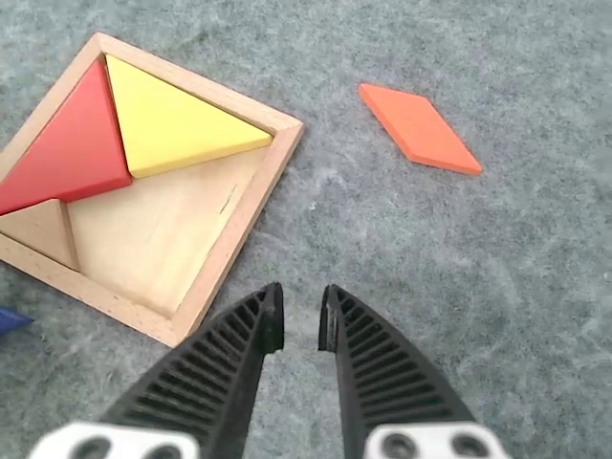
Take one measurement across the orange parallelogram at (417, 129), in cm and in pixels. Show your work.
True size ≈ 2.9 cm
Edge pixels: (398, 146), (439, 113)
Size in pixels = √((439 − 398)² + (146 − 113)²) = 53 px
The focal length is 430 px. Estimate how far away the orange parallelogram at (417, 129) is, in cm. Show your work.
Distance from the camera = focal length × true size / size in pixels = 430 × 2.9 / 53 = 23.5 cm
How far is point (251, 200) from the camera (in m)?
0.207
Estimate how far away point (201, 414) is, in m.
0.082
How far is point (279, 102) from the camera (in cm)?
23.1
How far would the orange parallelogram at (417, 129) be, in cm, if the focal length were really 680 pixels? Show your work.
Distance from the camera = focal length × true size / size in pixels = 680 × 2.9 / 53 = 37.2 cm
